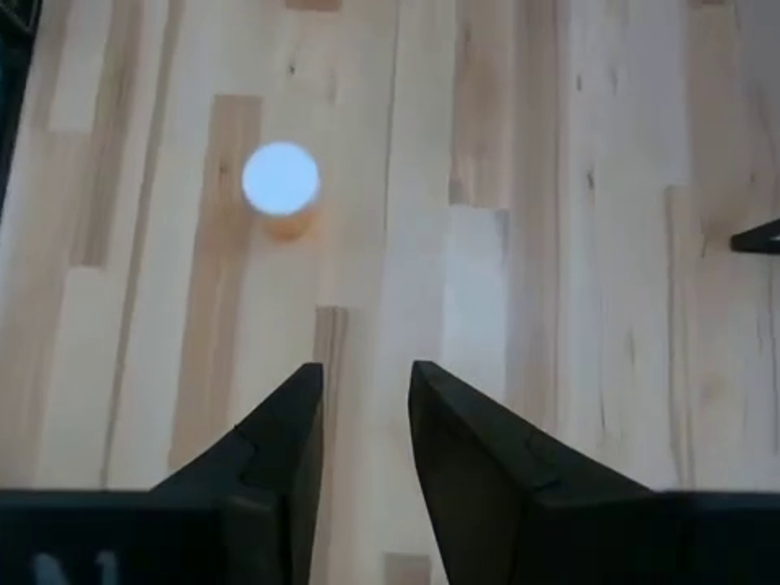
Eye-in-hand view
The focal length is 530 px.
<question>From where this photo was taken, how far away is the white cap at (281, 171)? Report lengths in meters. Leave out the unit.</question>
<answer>0.313</answer>
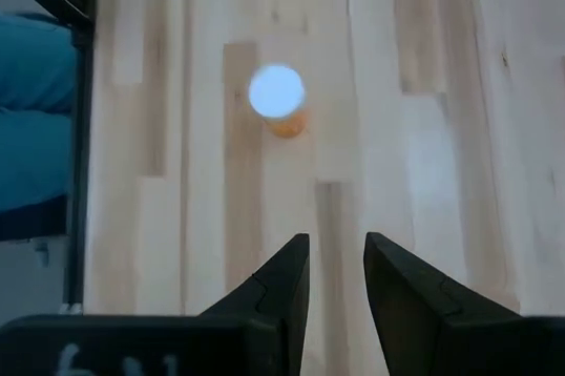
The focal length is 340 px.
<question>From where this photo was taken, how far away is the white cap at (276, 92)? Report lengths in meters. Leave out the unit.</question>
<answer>0.274</answer>
